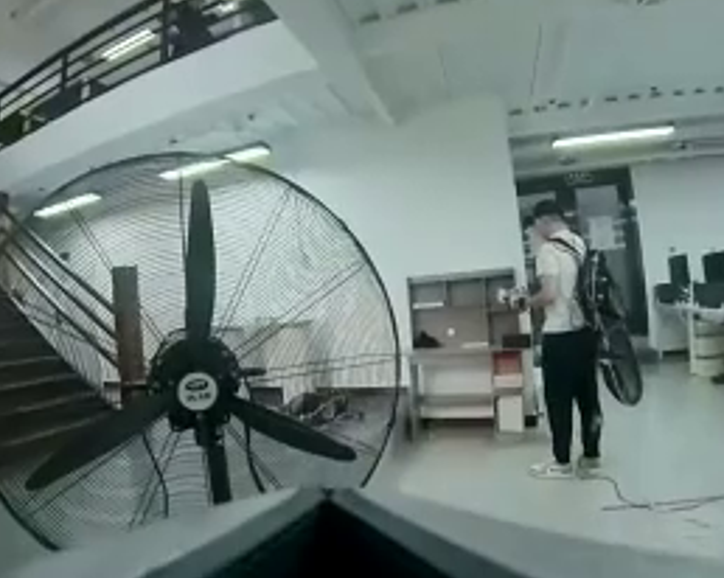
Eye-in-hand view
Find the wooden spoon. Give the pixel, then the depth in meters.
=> wooden spoon not found
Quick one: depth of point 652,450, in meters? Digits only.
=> 2.37
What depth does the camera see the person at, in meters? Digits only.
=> 2.28
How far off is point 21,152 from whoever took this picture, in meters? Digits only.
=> 3.14
